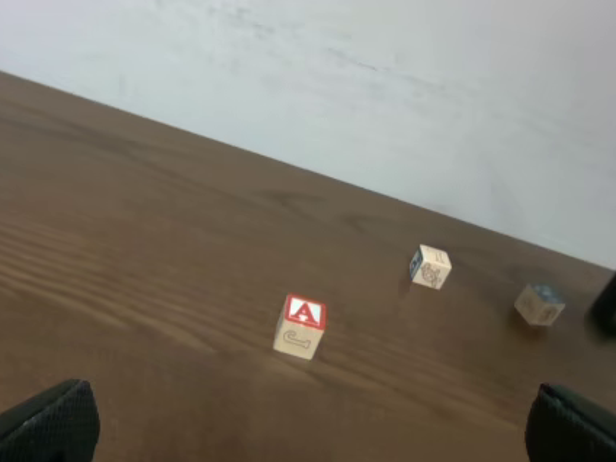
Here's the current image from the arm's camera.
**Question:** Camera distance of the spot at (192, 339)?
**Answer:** Approx. 32.2 cm.

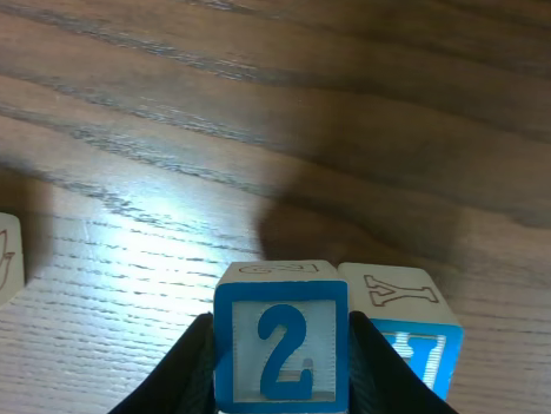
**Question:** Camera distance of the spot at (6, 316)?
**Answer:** Approx. 14.2 cm.

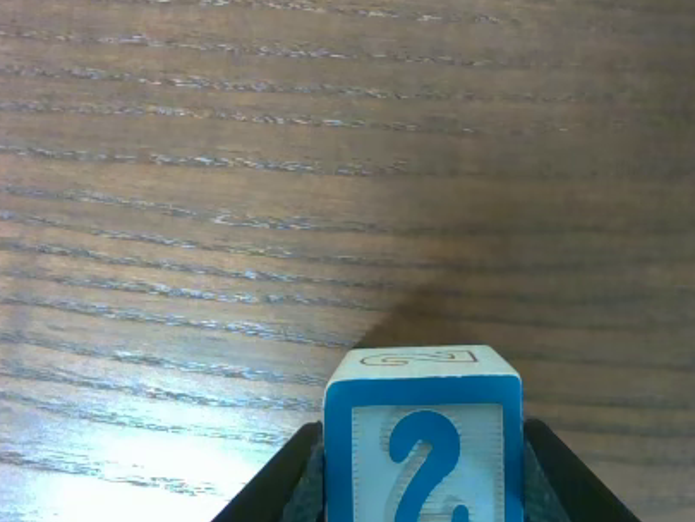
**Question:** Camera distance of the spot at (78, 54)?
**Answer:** Approx. 12.0 cm.

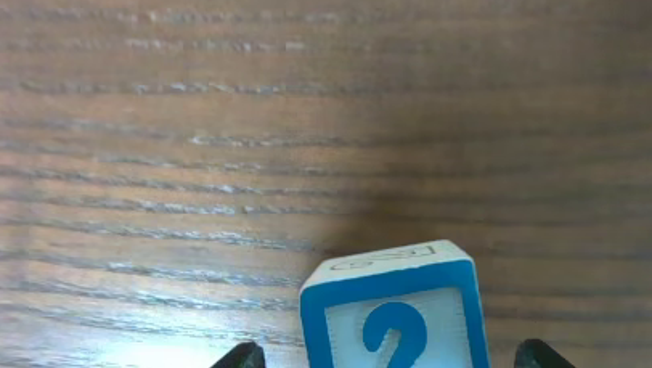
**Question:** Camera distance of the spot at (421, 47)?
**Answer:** Approx. 11.5 cm.

